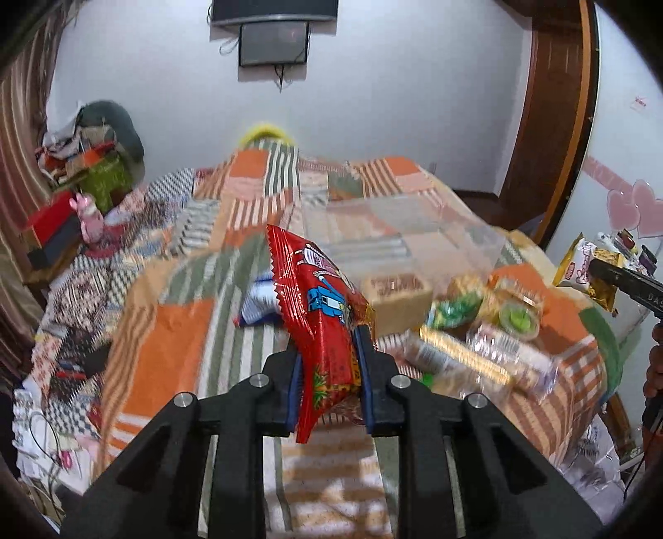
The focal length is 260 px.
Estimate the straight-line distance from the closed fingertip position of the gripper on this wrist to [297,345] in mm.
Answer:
38

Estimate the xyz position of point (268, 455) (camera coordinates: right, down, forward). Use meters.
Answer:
(-0.058, 0.167, 0.177)

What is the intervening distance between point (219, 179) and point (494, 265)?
738 millimetres

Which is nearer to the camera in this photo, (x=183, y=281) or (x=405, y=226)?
(x=183, y=281)

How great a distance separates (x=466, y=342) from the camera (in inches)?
9.20

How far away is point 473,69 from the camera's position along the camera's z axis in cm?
129.2

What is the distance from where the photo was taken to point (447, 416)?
6.1cm

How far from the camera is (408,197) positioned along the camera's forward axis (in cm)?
68.0

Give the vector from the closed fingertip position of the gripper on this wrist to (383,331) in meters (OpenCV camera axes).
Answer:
(0.055, 0.033, 0.133)

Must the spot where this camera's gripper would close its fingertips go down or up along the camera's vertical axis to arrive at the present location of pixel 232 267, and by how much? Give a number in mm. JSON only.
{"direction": "up", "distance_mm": 36}

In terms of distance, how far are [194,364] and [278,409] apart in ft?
0.782

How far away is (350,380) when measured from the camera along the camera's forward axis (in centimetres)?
8.6

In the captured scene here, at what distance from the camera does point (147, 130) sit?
1.152 meters

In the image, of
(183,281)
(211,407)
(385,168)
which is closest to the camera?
(211,407)

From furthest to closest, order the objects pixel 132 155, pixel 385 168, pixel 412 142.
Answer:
1. pixel 412 142
2. pixel 132 155
3. pixel 385 168

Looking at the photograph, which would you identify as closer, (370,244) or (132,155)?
(370,244)

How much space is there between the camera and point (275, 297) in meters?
0.276

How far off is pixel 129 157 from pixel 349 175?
4.826 feet

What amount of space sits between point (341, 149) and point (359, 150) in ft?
0.431

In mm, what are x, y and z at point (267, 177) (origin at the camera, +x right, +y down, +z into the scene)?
(-199, -274, 716)

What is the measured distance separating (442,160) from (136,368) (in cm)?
221.2

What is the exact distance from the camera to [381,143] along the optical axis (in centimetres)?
165.4

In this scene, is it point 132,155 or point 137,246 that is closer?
point 137,246

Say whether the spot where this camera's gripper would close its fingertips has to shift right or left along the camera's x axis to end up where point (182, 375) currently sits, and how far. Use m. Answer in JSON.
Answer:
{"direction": "left", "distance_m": 0.172}

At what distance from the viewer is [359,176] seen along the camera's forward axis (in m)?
0.773

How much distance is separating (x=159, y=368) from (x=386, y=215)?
1.652ft

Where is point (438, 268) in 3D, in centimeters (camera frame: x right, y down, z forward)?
(15.5, 0.0, 35.2)
